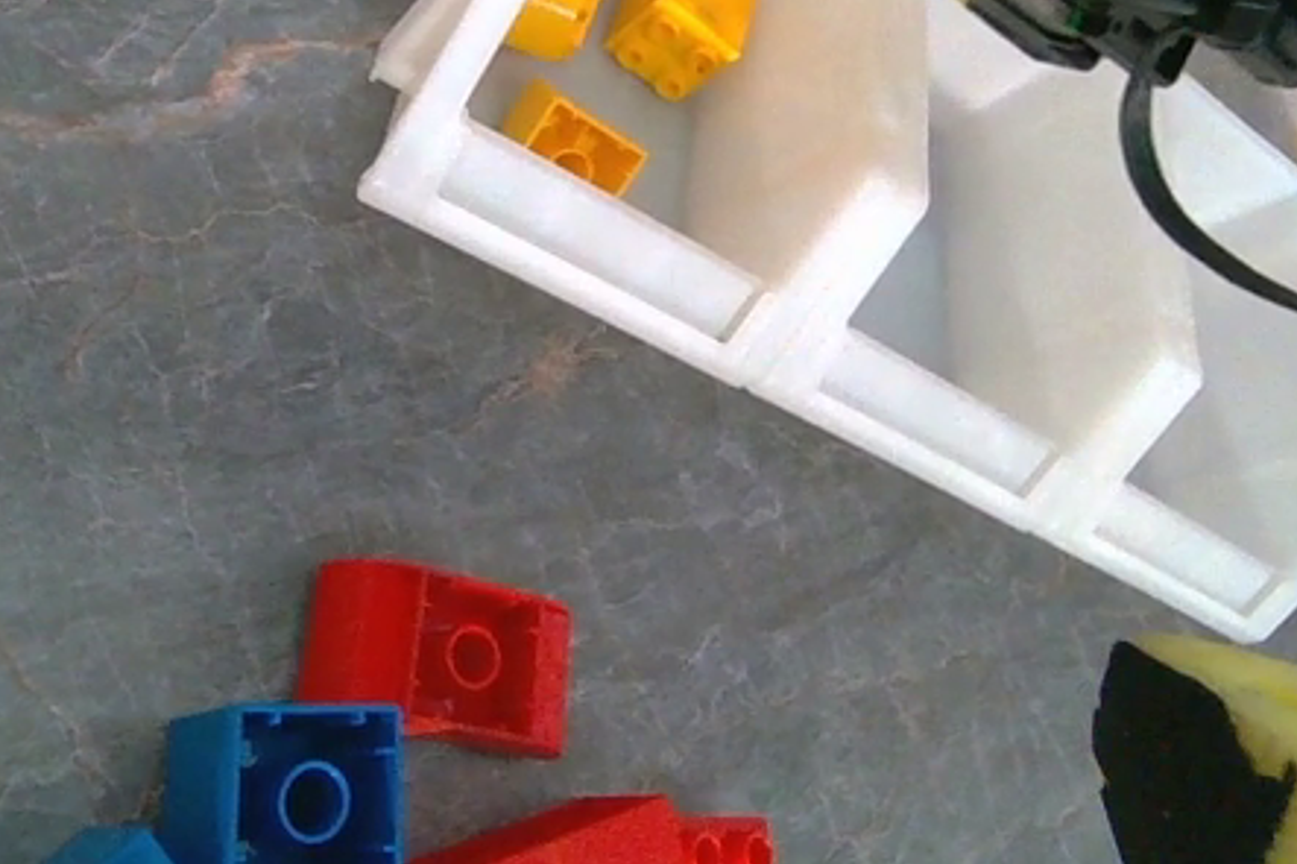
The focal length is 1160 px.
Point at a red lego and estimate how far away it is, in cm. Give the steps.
Pixel: (472, 654)
Edges: (310, 628), (566, 681)
Span in the image = sqrt((566 - 310)^2 + (681 - 628)^2) = 261 px
Physical span ≈ 5.8 cm
Distance from the camera = focal length * physical span / span in the image = 1160 * 5.8 / 261 = 25.8 cm
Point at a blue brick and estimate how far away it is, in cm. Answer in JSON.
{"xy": [282, 798], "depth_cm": 19.6}
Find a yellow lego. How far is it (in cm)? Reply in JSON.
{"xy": [686, 10], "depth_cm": 34.6}
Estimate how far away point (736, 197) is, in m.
0.339
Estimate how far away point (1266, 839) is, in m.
0.071
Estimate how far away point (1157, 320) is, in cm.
34.5
